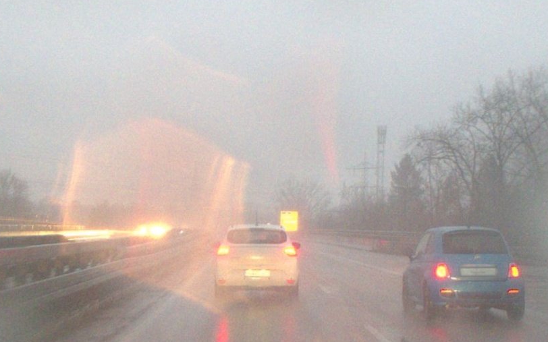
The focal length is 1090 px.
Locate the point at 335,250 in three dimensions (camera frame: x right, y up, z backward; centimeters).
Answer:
(120, -147, -2102)

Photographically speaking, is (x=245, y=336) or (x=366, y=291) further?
(x=245, y=336)

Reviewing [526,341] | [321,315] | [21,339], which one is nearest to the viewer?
[21,339]

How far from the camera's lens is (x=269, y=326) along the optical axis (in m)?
20.9

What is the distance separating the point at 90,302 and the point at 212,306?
111 inches

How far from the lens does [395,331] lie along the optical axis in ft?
53.9

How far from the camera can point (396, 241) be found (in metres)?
16.7

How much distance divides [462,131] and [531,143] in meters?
1.08

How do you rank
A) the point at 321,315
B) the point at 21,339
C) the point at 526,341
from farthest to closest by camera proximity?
the point at 321,315 → the point at 526,341 → the point at 21,339

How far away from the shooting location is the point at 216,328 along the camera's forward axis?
20779 millimetres

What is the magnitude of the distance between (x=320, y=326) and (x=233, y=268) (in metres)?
1.99

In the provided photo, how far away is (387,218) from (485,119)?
2.08 metres

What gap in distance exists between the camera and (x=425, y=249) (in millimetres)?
16668

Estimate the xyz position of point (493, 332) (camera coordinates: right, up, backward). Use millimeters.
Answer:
(3354, -2353, -16486)

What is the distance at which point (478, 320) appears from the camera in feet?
54.1

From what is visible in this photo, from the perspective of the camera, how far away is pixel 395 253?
16.7 metres

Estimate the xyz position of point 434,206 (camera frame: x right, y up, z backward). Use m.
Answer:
(2.48, -0.51, -16.75)

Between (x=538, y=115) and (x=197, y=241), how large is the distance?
23.7 feet

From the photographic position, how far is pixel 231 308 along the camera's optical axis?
2082cm

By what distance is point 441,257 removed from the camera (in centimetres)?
1670

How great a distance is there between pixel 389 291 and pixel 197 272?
17.0 feet

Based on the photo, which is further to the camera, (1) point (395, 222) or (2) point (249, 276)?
(2) point (249, 276)

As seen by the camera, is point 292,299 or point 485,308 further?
point 292,299
